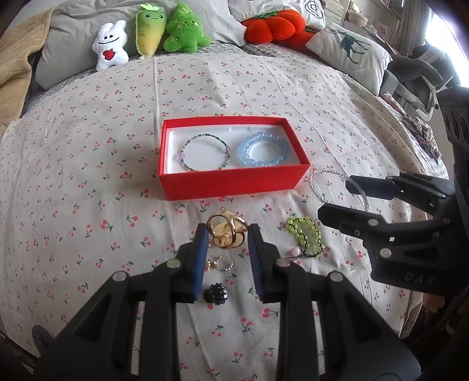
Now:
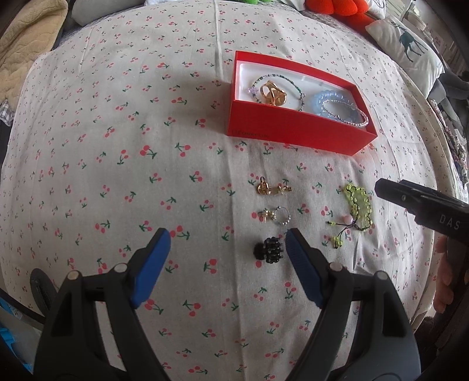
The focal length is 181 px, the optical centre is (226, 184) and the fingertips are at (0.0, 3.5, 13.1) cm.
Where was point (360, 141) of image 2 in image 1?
[296, 174]
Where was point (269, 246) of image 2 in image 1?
[213, 291]
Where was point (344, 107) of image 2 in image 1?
[272, 147]
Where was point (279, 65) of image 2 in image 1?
[205, 123]
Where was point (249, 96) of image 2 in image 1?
[178, 163]
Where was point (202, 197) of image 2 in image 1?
[152, 257]
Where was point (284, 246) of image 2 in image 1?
[230, 288]
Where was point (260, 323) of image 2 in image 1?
[224, 355]
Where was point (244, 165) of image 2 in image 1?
[184, 224]
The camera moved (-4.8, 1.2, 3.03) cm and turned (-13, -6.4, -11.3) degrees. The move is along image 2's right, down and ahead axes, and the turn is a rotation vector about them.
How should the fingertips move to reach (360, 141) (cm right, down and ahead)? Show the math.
In image 1: (296, 174)
Lens distortion: too large to triangulate
Depth ≈ 17.1 cm
Right of the camera ≈ 16.3 cm
Down from the camera ≈ -5.2 cm
Offset = (right, down, depth) − fingertips = (16.3, -5.2, 17.1) − (0.0, 3.5, 13.1) = (16.3, -8.7, 4.0) cm
Between the fingers? no
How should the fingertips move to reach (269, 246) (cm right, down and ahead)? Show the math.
In image 1: (213, 291)
Lens distortion: too large to triangulate
Depth ≈ 14.4 cm
Right of the camera ≈ 3.6 cm
Down from the camera ≈ 5.3 cm
Offset = (right, down, depth) − fingertips = (3.6, 5.3, 14.4) − (0.0, 3.5, 13.1) = (3.6, 1.8, 1.3) cm
Between the fingers? no
